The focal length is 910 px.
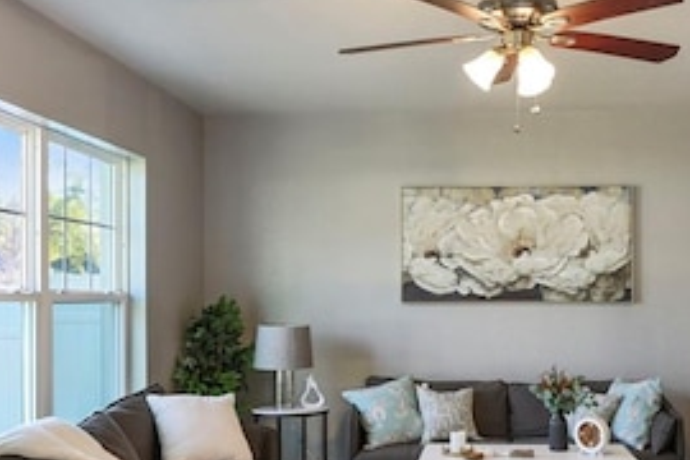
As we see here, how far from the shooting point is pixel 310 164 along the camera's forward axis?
6.59 metres

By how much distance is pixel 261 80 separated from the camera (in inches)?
220

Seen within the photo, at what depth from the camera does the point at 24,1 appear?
168 inches

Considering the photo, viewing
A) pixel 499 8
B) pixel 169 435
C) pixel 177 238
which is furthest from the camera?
pixel 177 238

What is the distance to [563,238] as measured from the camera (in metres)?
6.23

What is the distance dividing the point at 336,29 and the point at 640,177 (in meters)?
2.79

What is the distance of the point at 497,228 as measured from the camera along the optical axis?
20.7 feet

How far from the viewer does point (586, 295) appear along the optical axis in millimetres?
6166

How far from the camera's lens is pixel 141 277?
5.62 metres

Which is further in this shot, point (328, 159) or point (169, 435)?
point (328, 159)

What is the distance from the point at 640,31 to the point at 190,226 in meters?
3.38

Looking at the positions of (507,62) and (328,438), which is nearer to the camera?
(507,62)

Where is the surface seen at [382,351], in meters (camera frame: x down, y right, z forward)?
(0.86, 0.27, 6.40)

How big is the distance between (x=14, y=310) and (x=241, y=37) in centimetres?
170

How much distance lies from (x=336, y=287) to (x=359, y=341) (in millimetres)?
416

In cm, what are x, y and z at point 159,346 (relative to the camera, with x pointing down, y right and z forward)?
(74, -114, 584)

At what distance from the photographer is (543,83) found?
353 centimetres

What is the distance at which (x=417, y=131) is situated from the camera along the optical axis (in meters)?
6.47

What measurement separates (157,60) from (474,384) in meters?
2.86

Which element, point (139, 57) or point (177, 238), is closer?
point (139, 57)

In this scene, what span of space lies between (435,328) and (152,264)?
6.46 feet

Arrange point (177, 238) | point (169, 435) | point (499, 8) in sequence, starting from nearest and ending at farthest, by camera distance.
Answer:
point (499, 8) < point (169, 435) < point (177, 238)

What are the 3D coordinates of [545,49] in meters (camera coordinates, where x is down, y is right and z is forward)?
(-0.96, 1.08, 4.83)
